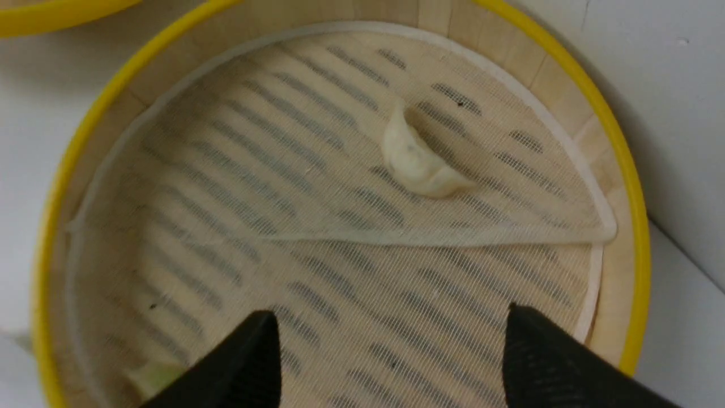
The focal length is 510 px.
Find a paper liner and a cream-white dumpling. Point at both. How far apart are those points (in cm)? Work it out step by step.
Paper liner: pixel (339, 272), depth ~ 26.5 cm
Cream-white dumpling: pixel (419, 162), depth ~ 27.5 cm
Offset across the image ~ 7.2 cm
Depth offset = 27.5 - 26.5 = 1.0 cm
Straight-line distance = sqrt(offset across the image**2 + depth offset**2) = sqrt(7.2**2 + 1.0**2) = 7.3 cm
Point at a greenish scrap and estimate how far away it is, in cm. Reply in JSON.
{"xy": [153, 377], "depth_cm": 24.0}
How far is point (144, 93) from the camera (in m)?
0.262
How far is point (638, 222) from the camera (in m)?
0.238
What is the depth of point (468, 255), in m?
0.264
